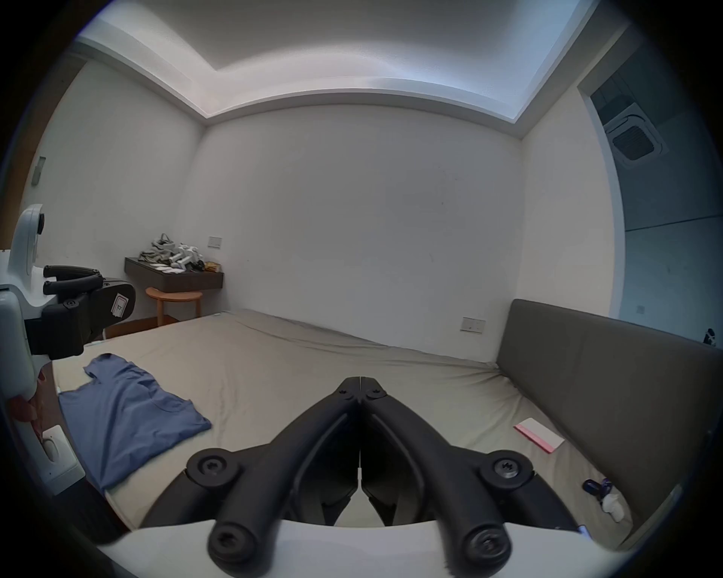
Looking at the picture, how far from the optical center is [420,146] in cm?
132.4

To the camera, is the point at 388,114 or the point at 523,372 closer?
the point at 523,372

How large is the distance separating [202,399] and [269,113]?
2.292 m

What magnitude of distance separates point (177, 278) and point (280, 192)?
3.315 ft

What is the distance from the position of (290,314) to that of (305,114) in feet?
5.645

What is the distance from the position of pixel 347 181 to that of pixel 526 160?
1459mm

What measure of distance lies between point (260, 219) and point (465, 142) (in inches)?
68.19

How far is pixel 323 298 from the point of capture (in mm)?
1491

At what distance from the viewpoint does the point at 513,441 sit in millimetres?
510

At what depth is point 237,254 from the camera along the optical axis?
1579 mm

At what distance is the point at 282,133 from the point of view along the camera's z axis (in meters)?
1.462

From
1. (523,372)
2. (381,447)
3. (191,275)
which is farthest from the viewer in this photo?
(191,275)

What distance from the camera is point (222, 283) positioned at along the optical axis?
1615mm

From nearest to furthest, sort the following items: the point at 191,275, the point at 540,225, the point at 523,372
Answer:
the point at 523,372 → the point at 540,225 → the point at 191,275

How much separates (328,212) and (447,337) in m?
1.210

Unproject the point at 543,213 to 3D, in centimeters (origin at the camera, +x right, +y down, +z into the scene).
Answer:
(119.1, -49.6, 100.2)

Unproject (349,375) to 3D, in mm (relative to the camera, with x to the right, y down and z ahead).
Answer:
(-56, 393, 926)

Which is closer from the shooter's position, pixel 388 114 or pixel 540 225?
pixel 540 225

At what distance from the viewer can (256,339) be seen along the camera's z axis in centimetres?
107.7

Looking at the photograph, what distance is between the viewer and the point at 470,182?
1293mm

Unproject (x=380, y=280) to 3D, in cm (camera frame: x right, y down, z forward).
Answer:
(13.0, -5.7, 142.7)

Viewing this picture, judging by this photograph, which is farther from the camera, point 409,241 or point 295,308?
point 295,308

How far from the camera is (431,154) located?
51.91 inches
